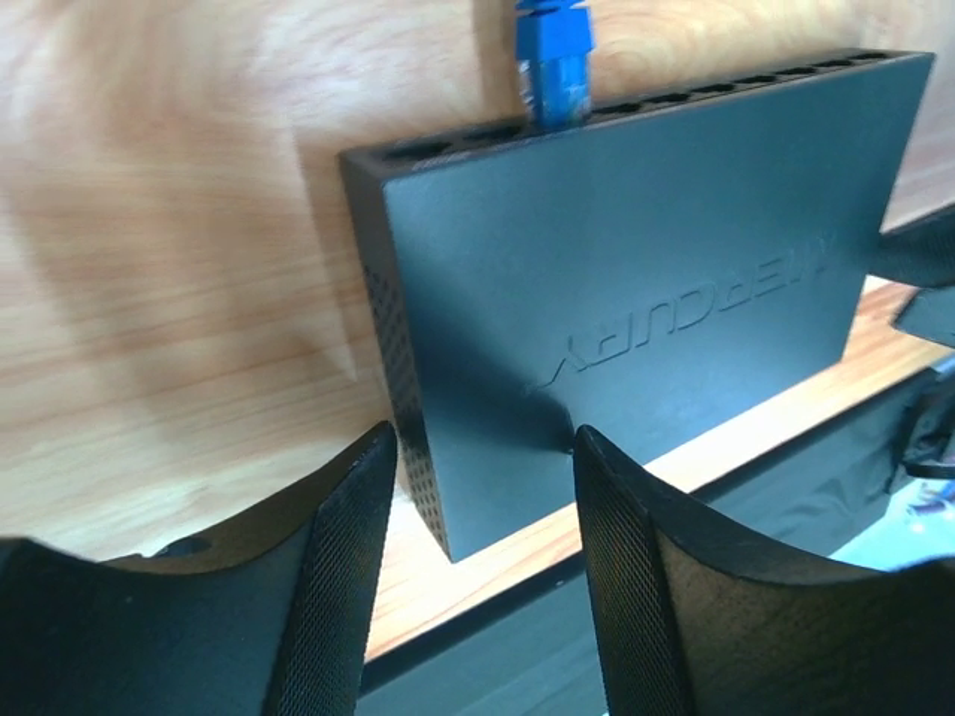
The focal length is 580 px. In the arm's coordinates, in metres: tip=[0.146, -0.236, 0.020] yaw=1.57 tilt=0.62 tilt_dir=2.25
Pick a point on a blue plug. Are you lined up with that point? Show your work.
Blue plug: pixel (555, 41)
Spot straight below the gripper: (483, 442)
Gap right in the picture ~ 0.012 m
Gap up in the picture ~ 0.090 m
Picture right, in the arm's axes = (cos(yaw), sin(yaw)) = (cos(1.57), sin(1.57)) = (0.001, 1.000)
Picture up, in the arm's axes = (-sin(yaw), cos(yaw)) = (-1.000, 0.001)
Move = gap right * picture right + gap up * picture up = 0.012 * (0.001, 1.000) + 0.090 * (-1.000, 0.001) = (-0.090, 0.012) m
Goal = tip + move = (0.146, -0.236) + (-0.090, 0.012) = (0.056, -0.224) m
Distance to move = sqrt((-0.090)**2 + 0.012**2) = 0.091 m
Lined up (within 0.02 m)? 0.091 >= 0.02, so no
